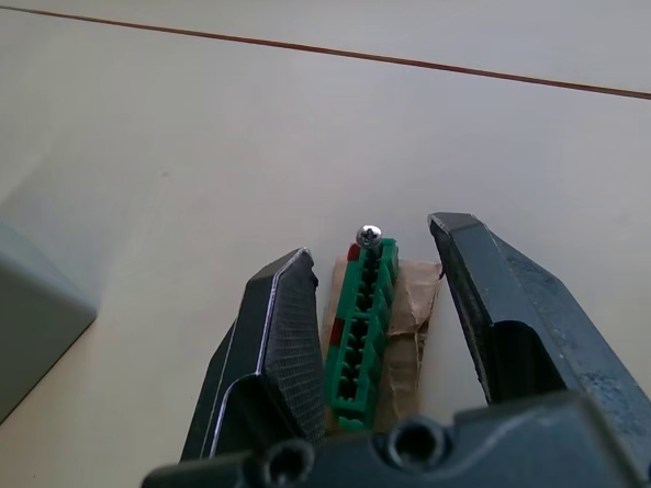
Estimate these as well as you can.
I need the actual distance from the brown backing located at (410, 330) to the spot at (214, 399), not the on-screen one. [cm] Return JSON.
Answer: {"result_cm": 6}
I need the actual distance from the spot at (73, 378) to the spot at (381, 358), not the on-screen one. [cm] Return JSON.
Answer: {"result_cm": 10}
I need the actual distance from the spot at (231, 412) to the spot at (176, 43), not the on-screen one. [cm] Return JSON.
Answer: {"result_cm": 21}
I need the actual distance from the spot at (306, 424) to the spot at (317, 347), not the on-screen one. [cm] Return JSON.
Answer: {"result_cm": 2}
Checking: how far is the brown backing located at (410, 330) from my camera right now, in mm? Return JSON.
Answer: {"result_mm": 111}
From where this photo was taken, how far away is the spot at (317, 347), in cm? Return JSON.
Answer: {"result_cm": 9}
